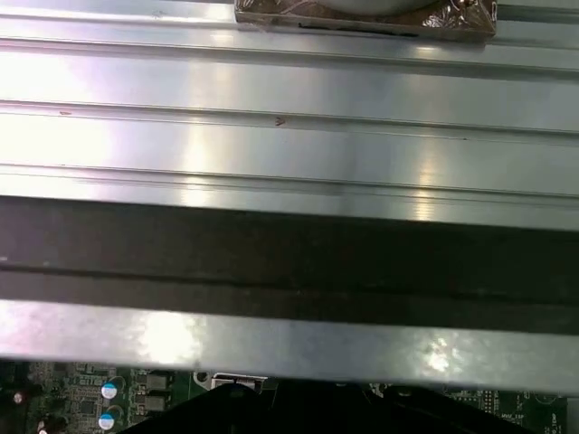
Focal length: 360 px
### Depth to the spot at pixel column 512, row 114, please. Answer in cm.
22.1 cm

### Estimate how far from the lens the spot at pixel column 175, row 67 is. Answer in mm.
222 mm

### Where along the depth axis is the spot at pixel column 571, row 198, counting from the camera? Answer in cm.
22.2 cm

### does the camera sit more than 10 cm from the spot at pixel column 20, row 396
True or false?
True

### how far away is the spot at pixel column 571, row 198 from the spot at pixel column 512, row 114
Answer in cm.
6.4 cm

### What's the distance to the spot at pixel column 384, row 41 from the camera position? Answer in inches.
8.8 in

